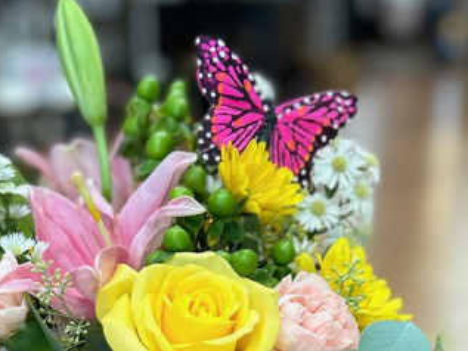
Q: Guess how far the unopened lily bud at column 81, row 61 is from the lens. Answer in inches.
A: 35.2 inches
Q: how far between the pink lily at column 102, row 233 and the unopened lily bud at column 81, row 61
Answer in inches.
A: 4.5 inches
